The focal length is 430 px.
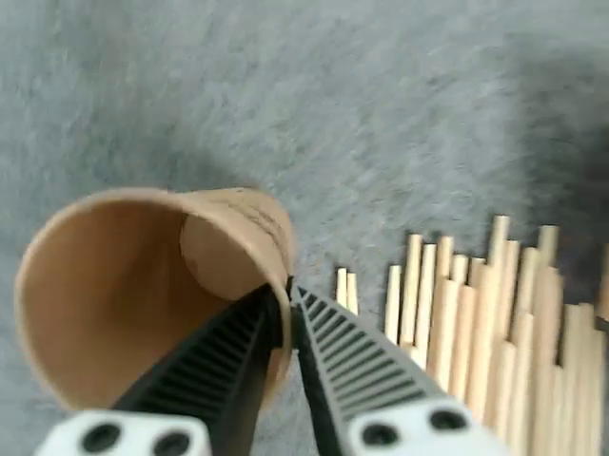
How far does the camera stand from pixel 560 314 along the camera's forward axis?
18.8 centimetres

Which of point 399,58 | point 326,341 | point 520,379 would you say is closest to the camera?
point 326,341

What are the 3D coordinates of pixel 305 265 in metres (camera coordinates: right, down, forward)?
(0.001, 0.019, 0.209)

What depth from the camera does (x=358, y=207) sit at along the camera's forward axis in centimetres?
20.7

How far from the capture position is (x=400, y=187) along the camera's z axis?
0.671 feet

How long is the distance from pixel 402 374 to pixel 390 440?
18 mm

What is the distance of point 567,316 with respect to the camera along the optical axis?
0.607ft

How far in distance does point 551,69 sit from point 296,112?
11.9cm

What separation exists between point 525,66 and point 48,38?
253 millimetres

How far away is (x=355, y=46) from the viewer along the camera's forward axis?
0.213 metres

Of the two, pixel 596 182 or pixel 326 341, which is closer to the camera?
pixel 326 341

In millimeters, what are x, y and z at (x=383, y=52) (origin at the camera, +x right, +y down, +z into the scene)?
(38, -85, 210)

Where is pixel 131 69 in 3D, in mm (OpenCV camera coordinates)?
(-93, -85, 233)

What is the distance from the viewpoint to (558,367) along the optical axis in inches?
7.20

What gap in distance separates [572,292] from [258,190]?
15.0cm

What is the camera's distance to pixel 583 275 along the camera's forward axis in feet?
0.616

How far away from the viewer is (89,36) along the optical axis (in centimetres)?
23.9

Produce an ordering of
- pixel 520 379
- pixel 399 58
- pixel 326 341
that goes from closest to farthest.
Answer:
pixel 326 341 → pixel 520 379 → pixel 399 58

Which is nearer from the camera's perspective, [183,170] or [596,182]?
[596,182]

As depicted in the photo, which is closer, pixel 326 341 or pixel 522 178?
pixel 326 341

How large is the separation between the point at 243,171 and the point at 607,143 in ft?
0.551

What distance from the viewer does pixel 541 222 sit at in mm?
193

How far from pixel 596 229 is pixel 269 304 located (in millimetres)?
154
